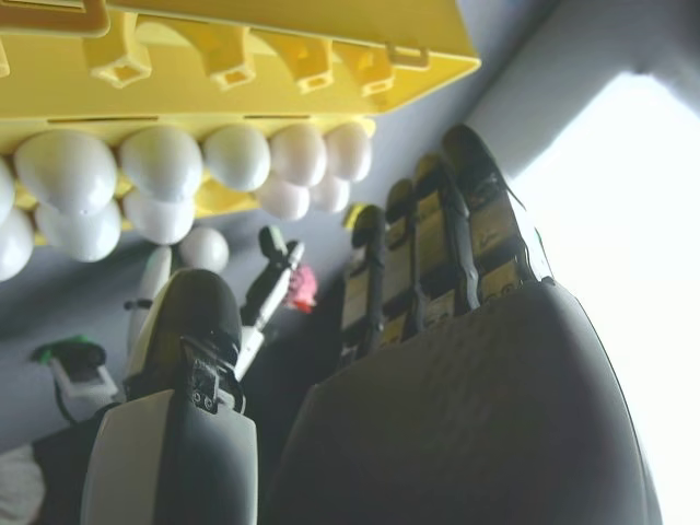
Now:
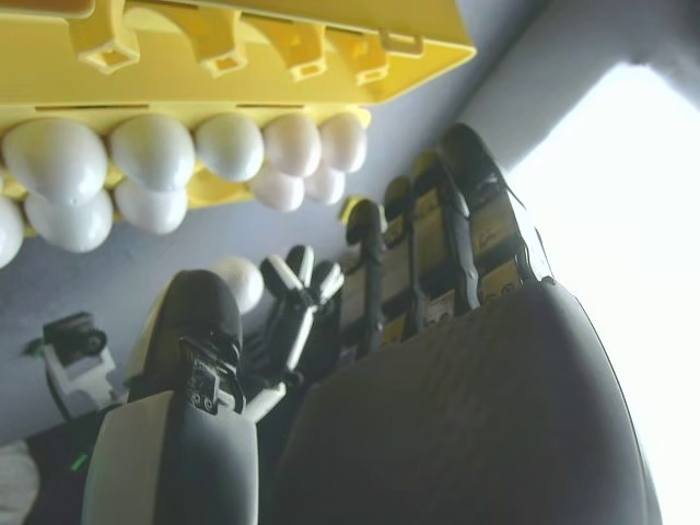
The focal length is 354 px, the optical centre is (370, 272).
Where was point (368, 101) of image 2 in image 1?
[372, 111]
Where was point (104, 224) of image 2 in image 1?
[113, 234]
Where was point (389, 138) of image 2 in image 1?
[394, 146]
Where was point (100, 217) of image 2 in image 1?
[109, 226]
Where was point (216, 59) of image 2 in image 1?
[225, 73]
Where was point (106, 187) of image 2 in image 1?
[115, 197]
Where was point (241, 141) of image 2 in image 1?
[248, 151]
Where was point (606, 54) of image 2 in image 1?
[609, 63]
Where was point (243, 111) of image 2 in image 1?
[250, 122]
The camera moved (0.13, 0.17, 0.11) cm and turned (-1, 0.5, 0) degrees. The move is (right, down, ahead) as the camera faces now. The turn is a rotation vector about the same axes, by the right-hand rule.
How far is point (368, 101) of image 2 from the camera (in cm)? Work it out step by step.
In image 1: (372, 111)
Lens distortion: small
Without the rotation = (372, 111) rotated by (1, -0.5, 0) degrees = (369, 103)
Parallax in y = 103 − 101 = 2 px, too small to triangulate
Estimated depth ≈ 24.3 cm
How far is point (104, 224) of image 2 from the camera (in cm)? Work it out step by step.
In image 1: (113, 234)
Lens distortion: small
Without the rotation = (113, 234) rotated by (1, -0.5, 0) degrees = (108, 227)
Parallax in x = 108 − 104 = 4 px, too small to triangulate
Estimated depth ≈ 19.0 cm
